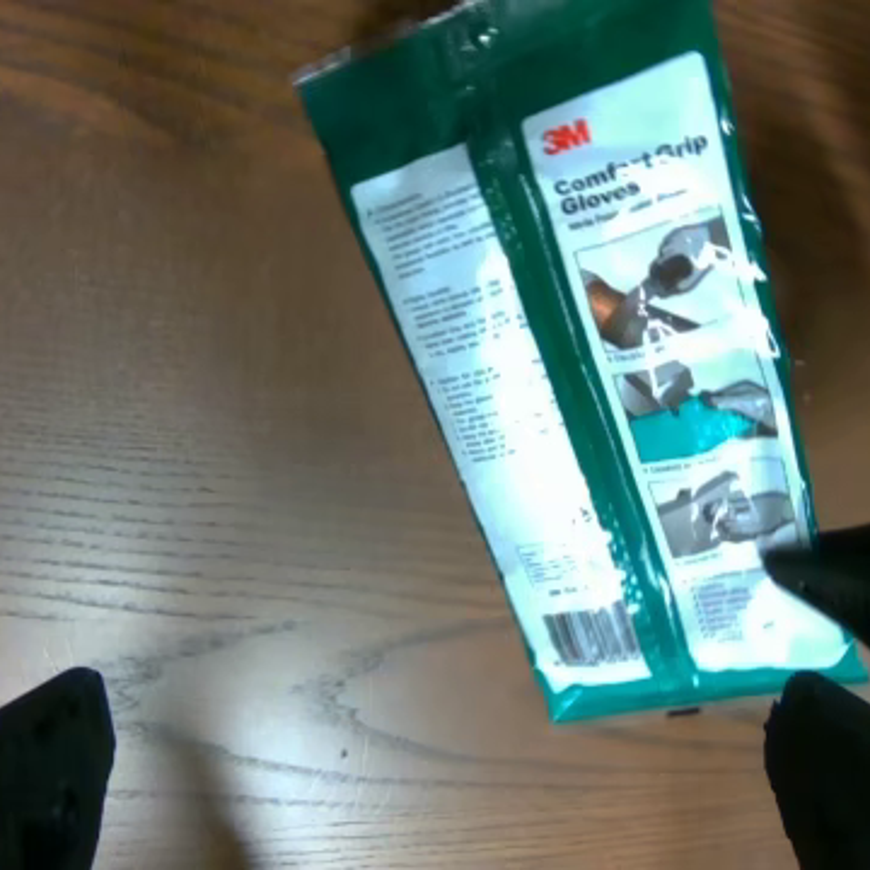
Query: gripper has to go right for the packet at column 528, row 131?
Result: yes
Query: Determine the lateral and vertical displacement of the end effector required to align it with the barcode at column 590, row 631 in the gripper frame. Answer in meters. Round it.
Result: 0.07 meters to the right and 0.15 meters down
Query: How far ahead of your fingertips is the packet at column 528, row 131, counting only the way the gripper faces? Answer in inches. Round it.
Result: 7 inches
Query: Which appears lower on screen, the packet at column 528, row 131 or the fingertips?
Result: the fingertips
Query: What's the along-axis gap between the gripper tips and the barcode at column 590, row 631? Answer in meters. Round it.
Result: 0.19 meters
